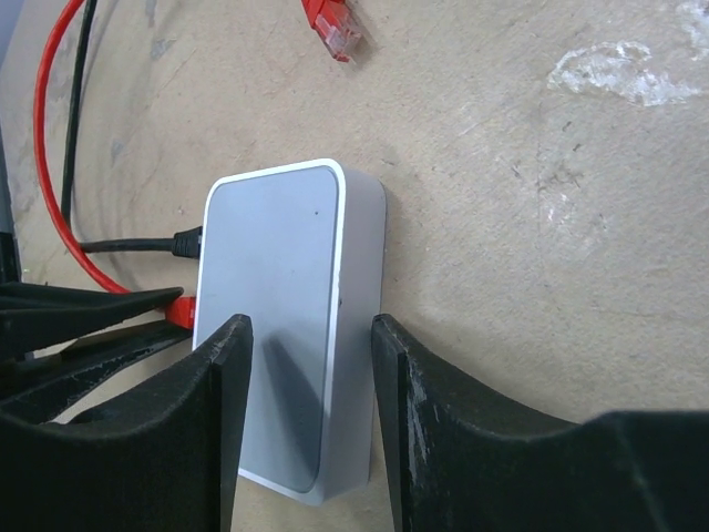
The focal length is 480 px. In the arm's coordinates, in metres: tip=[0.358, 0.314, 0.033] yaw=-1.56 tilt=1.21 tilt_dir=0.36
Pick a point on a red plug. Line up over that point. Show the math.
Red plug: pixel (336, 27)
Where the gripper would land: (310, 357)
Offset right in the picture ≈ 0.012 m
Offset up in the picture ≈ 0.115 m
Picture right, in the arm's axes = (cos(yaw), sin(yaw)) = (cos(-1.56), sin(-1.56)) = (0.011, -1.000)
Picture up, in the arm's axes = (-sin(yaw), cos(yaw)) = (1.000, 0.011)
Move = offset right × picture right + offset up × picture up = 0.012 × (0.011, -1.000) + 0.115 × (1.000, 0.011) = (0.115, -0.011) m
Target = tip + move = (0.358, 0.314) + (0.115, -0.011) = (0.473, 0.303) m
Distance to move = √(0.115² + (-0.011)²) = 0.116 m
Lined up already (within 0.02 m)? 0.116 ≥ 0.02, so no
